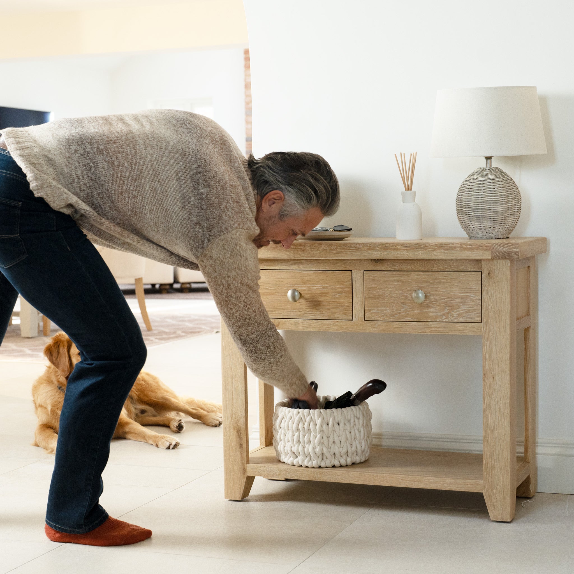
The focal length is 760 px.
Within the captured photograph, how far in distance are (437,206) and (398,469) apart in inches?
31.6

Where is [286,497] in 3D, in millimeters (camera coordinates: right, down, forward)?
(0, 600, 2162)

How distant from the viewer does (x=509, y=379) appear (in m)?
1.91

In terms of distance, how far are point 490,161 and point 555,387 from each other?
2.26ft

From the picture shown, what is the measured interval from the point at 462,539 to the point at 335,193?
0.88 m

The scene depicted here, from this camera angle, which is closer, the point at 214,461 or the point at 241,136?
the point at 214,461

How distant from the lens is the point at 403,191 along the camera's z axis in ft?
7.66

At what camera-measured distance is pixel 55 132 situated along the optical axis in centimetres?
158

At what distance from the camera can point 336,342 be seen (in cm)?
244

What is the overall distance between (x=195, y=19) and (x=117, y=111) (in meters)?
4.10

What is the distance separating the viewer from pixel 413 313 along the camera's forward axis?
1.99 meters

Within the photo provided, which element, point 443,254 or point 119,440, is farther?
point 119,440

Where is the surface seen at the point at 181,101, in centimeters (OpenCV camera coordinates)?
(-142, -250, 1023)

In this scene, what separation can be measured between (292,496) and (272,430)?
26 centimetres

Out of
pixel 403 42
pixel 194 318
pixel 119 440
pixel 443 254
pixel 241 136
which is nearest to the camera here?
pixel 443 254

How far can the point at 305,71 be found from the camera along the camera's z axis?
2.41 m

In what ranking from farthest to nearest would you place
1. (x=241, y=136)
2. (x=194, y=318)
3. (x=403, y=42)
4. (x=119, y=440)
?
(x=241, y=136)
(x=194, y=318)
(x=119, y=440)
(x=403, y=42)

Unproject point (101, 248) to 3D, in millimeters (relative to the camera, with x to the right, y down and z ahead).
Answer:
(-1391, -290, 5688)

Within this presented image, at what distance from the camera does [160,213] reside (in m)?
1.57

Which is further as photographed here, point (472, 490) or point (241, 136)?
point (241, 136)

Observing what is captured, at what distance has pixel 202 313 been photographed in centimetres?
688

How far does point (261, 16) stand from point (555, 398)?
1.49 metres

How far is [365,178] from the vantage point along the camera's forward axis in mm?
2395
